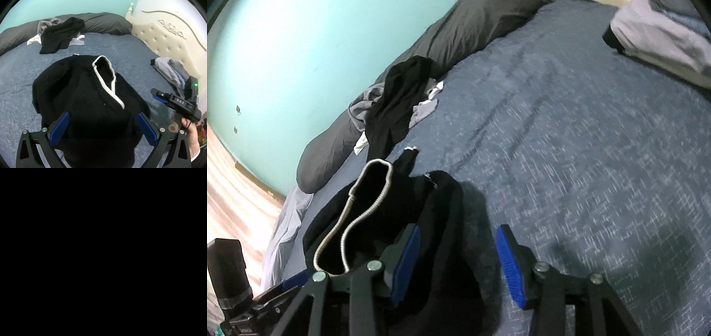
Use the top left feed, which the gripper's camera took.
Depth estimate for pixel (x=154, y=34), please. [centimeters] Estimated at 68.1 centimeters.
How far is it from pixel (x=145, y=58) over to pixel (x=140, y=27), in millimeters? About 598 millimeters apart.
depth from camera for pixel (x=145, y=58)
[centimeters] Roughly 58.2 centimeters.
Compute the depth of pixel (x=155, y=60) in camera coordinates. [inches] The camera is 19.1 inches from pixel (x=155, y=60).
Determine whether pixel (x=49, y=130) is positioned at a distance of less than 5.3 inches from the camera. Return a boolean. true
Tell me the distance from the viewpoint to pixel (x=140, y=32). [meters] Estimated at 0.836 meters.
